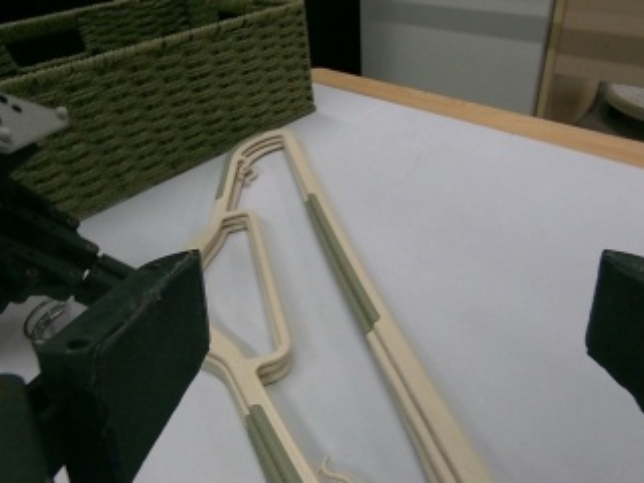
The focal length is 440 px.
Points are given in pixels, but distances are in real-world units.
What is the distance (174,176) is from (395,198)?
0.219m

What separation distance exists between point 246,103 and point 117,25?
258mm

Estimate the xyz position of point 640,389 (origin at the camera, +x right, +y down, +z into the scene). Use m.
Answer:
(0.061, 0.028, 0.078)

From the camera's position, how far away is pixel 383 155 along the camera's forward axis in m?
0.422

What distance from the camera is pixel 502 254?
0.964 feet

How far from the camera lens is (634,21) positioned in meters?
1.108

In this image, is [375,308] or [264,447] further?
[375,308]

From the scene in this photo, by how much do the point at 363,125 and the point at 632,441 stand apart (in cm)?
37.9

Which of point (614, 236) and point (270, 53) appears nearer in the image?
point (614, 236)

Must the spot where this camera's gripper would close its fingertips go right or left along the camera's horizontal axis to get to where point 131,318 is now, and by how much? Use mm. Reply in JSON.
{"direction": "left", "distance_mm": 48}

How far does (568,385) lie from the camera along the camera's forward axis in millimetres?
213

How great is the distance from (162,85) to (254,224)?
160 millimetres

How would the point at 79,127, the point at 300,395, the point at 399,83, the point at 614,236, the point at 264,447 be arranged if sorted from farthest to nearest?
the point at 399,83
the point at 79,127
the point at 614,236
the point at 300,395
the point at 264,447

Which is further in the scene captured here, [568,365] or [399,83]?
[399,83]

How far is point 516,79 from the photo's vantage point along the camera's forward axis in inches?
54.52

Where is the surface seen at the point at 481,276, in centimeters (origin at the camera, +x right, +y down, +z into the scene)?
(10.5, 2.3, 28.0)

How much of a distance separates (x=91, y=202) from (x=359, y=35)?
1384 millimetres

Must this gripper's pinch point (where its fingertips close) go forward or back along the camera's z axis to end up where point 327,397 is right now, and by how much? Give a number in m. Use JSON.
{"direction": "forward", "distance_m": 0.117}

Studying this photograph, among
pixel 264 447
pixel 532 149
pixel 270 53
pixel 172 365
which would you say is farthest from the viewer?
pixel 270 53

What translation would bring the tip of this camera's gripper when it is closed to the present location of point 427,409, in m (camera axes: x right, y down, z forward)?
(0.034, 0.074, 0.099)

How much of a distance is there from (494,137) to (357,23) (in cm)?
126.6

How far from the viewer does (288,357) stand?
249 mm

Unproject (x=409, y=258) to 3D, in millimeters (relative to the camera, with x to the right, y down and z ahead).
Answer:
(62, 12, 303)

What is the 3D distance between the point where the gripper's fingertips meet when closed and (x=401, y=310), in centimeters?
16.2

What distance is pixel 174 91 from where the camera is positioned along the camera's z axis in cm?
40.6

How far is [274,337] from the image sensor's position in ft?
0.865

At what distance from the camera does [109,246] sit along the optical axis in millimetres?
359
